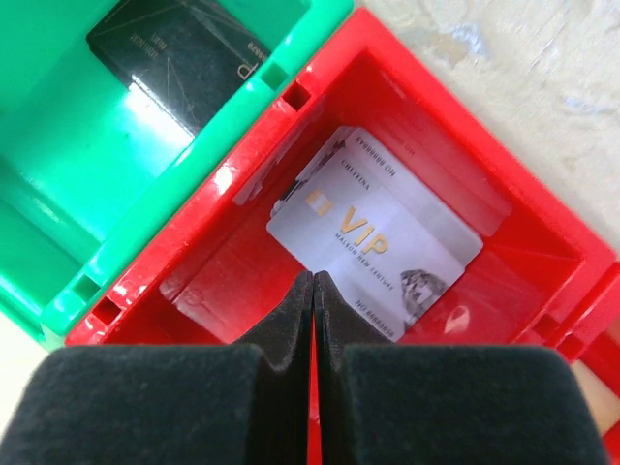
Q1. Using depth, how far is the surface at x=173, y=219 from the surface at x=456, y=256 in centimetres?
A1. I'd say 13.2cm.

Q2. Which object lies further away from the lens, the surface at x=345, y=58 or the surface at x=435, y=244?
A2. I'd go with the surface at x=435, y=244.

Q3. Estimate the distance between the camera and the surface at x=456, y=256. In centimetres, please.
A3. Depth: 18.5cm.

